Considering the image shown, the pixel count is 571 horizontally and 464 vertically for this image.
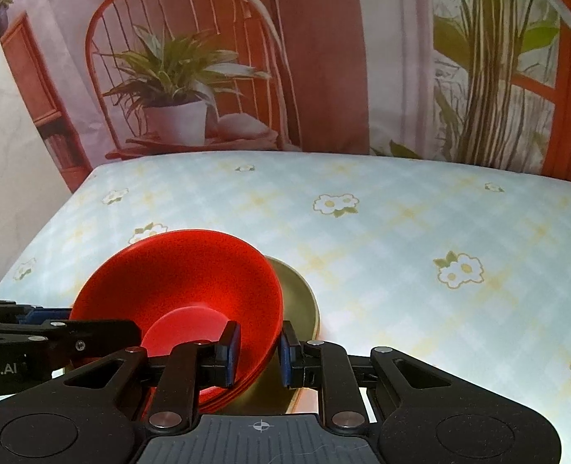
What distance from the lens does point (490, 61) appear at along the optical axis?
0.293 meters

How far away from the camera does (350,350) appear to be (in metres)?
0.194

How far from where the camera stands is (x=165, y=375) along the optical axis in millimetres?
70

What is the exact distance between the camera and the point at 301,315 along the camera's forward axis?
0.169 metres

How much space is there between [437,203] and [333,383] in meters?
0.277

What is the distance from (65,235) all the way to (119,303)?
28.5 centimetres

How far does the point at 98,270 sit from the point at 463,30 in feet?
1.491

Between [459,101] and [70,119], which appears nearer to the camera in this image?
[459,101]

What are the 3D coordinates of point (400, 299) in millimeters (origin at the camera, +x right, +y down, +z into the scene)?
(87, 49, 218)

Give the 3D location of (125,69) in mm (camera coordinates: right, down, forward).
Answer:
(-284, -307, 461)

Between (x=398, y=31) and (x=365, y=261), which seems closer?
(x=365, y=261)

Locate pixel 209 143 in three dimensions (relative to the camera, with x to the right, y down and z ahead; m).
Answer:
(-0.133, -0.158, 0.527)

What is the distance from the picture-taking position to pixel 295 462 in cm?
4.4

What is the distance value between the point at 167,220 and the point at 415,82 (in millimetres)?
366

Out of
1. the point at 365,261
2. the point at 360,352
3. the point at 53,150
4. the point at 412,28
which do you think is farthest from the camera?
the point at 53,150

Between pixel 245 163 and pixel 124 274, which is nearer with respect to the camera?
pixel 124 274

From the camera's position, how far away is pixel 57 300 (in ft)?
0.858

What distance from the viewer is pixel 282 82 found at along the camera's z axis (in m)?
0.425

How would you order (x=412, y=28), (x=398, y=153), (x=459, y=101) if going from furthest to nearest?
(x=398, y=153)
(x=459, y=101)
(x=412, y=28)

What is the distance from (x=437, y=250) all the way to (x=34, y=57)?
85.1cm

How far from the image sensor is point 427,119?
392mm

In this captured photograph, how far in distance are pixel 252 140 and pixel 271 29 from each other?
0.643 feet

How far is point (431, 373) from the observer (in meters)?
0.072
